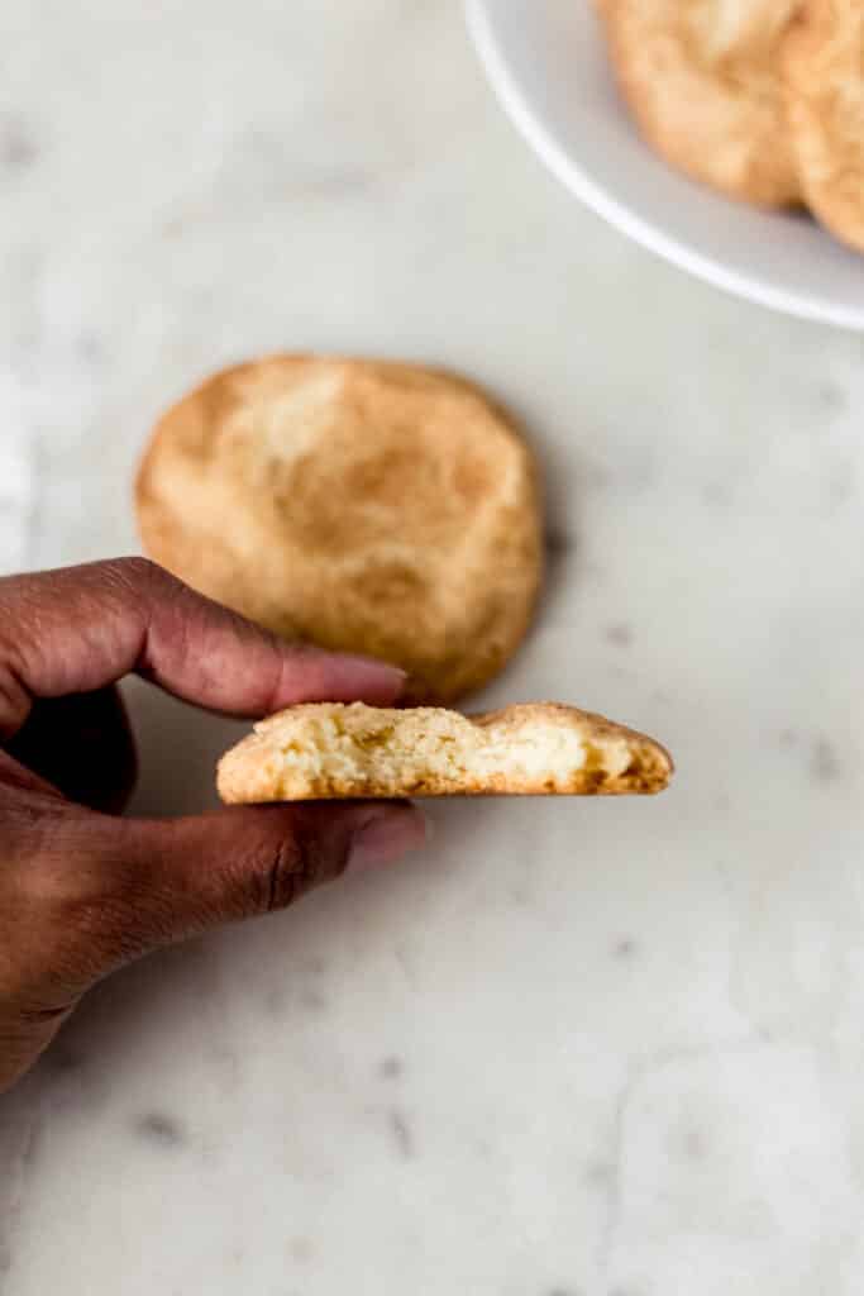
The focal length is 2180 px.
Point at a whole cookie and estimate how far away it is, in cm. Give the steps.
Location: (354, 510)
Edge pixels: (156, 433), (536, 585)
Size in the image = √((536 - 156)² + (585 - 433)²) = 409 px
Physical size ≈ 8.1 cm
Depth = focal length × physical size / size in the image = 2180 × 8.1 / 409 = 43.2 cm
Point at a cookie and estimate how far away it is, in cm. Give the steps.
Location: (438, 753)
Edge pixels: (220, 761), (667, 753)
Size in the image = √((667 - 220)² + (761 - 753)²) = 447 px
Physical size ≈ 6.7 cm
Depth = focal length × physical size / size in the image = 2180 × 6.7 / 447 = 32.7 cm
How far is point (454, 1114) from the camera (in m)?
0.413
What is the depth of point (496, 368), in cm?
46.2
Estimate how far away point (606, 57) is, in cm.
44.4
